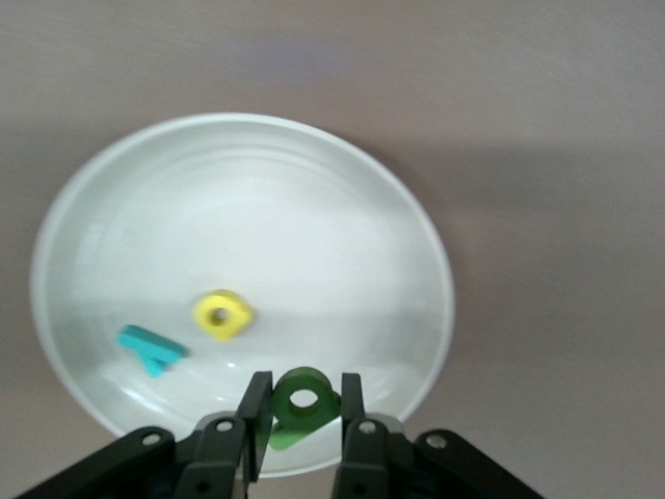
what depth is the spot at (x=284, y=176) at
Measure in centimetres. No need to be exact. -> ~19cm
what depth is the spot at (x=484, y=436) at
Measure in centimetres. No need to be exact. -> ~26cm
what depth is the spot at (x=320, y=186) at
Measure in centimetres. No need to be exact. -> ~19cm
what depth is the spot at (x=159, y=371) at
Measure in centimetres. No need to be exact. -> ~22cm
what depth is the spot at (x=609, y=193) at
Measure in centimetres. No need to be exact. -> ~21cm
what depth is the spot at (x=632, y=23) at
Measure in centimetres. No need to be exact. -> ~18cm
